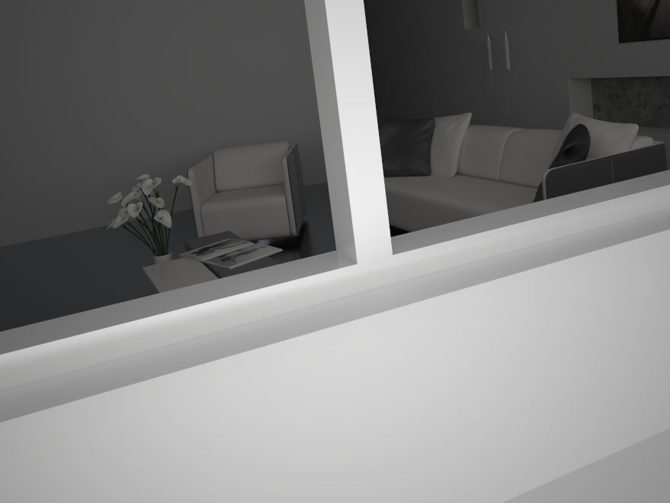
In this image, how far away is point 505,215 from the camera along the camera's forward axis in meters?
1.58

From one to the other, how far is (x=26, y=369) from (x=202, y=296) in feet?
1.03

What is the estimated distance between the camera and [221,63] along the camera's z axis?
22.0ft

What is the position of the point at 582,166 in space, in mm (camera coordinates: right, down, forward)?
(1277, -437, 3411)

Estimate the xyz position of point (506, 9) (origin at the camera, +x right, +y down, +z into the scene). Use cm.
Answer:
(183, -257, 688)

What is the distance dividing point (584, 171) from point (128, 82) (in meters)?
4.62

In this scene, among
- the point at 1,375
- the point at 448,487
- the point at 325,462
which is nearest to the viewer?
the point at 1,375

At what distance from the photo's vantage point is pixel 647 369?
2.21 metres

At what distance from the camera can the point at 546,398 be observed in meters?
2.06

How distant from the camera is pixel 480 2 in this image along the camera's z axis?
7.26 metres

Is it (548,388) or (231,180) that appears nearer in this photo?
(548,388)

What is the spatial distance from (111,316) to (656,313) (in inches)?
67.2

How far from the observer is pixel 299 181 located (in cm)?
556

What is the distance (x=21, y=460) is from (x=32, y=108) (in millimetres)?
5404

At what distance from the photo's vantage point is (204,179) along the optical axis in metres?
5.27

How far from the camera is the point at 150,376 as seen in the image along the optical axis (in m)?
1.14

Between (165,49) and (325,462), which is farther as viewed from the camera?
(165,49)

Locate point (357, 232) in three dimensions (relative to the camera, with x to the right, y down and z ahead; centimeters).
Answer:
(4, -4, 135)

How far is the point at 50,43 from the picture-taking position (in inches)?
240

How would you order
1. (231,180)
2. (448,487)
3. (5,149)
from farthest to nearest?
(5,149) > (231,180) > (448,487)

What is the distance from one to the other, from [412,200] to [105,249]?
271 cm

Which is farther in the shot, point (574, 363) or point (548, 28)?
point (548, 28)

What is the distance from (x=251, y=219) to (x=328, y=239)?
0.60 metres
